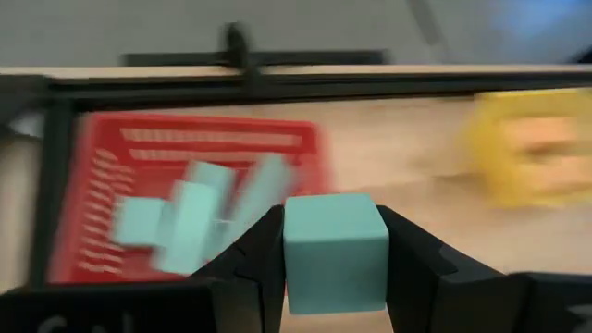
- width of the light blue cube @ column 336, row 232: 2.9 cm
